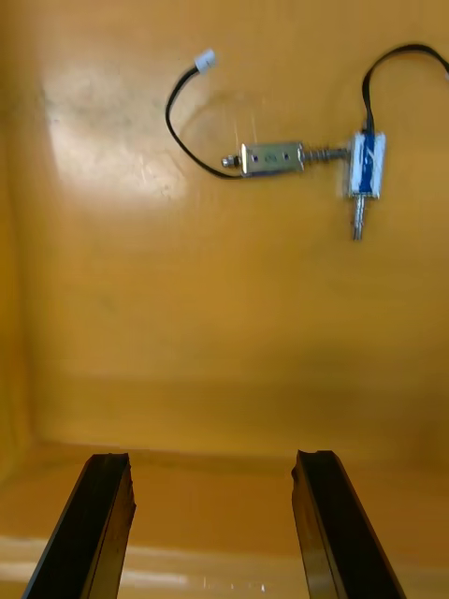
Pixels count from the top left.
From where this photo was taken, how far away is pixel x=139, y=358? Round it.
23 cm
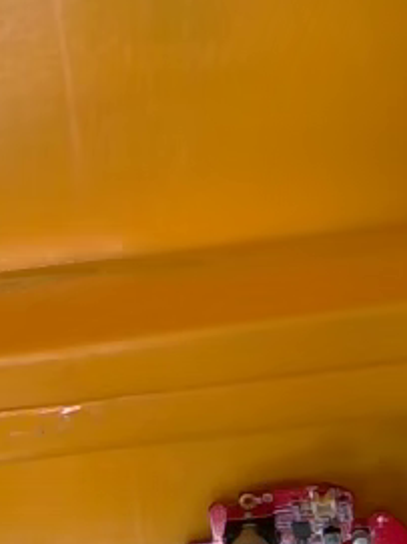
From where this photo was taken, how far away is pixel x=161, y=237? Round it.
25 cm
